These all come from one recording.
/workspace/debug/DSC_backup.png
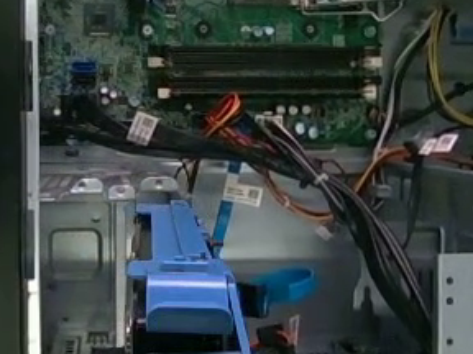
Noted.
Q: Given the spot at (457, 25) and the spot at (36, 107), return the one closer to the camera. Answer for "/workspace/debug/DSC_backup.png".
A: the spot at (36, 107)
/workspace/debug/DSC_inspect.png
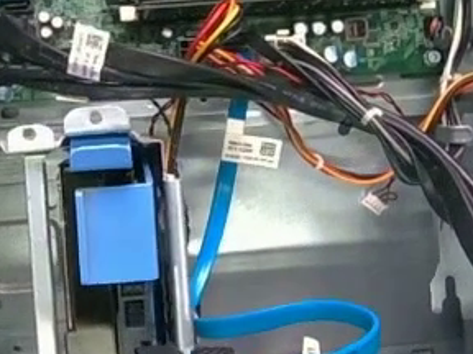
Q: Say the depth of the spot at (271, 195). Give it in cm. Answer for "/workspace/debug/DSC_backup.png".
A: 48.2 cm
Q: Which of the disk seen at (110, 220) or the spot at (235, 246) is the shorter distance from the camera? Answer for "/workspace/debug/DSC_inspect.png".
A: the disk seen at (110, 220)
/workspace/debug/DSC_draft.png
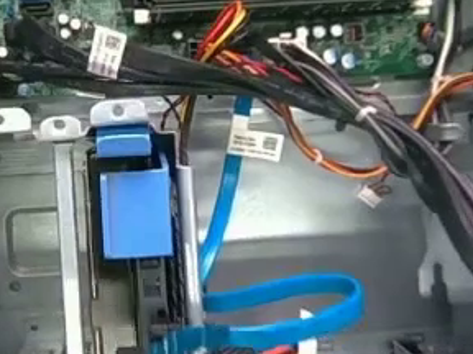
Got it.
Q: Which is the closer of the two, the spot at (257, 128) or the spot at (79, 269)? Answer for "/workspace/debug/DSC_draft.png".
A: the spot at (79, 269)
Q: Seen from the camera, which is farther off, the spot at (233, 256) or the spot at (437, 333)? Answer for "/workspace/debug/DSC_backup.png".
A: the spot at (233, 256)
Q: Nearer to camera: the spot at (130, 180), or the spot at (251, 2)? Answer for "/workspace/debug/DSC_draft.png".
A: the spot at (130, 180)
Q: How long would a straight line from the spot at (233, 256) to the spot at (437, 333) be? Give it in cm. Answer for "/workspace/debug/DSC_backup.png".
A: 17.3 cm
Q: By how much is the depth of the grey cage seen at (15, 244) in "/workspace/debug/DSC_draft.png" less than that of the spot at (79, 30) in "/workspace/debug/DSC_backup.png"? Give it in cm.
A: 8.9 cm
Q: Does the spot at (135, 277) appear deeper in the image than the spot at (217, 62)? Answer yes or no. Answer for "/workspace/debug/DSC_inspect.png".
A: no
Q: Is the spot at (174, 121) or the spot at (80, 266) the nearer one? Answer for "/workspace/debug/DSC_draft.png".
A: the spot at (80, 266)
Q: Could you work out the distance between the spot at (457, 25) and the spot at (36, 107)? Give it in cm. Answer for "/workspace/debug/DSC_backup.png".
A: 33.2 cm
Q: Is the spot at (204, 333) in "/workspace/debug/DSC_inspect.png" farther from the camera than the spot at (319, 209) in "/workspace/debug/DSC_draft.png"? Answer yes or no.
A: no
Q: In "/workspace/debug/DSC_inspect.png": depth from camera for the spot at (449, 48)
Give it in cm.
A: 32.9 cm
